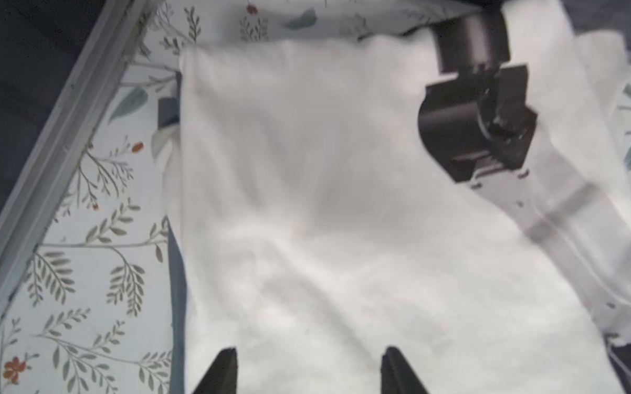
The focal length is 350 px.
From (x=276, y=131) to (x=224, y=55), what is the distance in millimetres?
47

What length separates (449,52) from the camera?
0.622ft

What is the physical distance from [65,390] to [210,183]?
0.510ft

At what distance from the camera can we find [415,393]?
0.08 m

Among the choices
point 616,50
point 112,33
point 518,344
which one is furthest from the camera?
point 112,33

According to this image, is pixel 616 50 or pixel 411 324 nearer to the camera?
pixel 411 324

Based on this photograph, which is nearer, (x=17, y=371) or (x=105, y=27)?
(x=17, y=371)

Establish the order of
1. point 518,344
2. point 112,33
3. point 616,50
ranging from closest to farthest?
1. point 518,344
2. point 616,50
3. point 112,33

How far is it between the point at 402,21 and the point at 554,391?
8.72 inches

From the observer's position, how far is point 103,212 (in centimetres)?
22.9

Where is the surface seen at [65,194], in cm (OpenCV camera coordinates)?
(-16.7, -0.2, 23.2)

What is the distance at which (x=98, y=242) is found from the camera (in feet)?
0.74

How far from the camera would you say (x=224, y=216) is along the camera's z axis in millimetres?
166

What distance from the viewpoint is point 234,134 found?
174 millimetres

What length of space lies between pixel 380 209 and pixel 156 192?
14.6 cm

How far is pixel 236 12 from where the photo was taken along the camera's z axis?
0.25m

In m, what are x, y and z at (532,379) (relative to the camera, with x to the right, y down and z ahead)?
(0.099, 0.077, 0.170)

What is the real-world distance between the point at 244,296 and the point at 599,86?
21.6 cm

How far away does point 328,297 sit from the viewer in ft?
0.57

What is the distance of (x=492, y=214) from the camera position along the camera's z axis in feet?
0.61

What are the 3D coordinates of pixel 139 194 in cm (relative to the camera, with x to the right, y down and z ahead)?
(-11.6, -0.2, 23.1)

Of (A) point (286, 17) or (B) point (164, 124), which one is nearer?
(B) point (164, 124)

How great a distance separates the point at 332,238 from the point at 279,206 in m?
0.03
